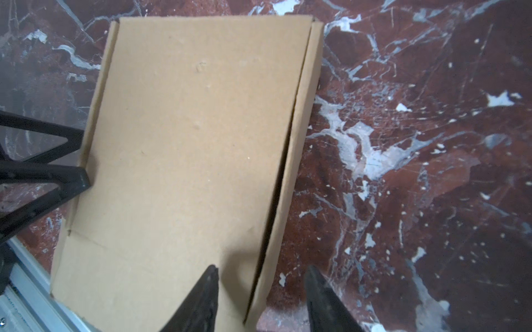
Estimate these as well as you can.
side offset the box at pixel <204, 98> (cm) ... 3.2 left
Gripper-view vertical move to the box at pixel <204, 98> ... up
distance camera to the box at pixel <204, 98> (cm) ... 11.4
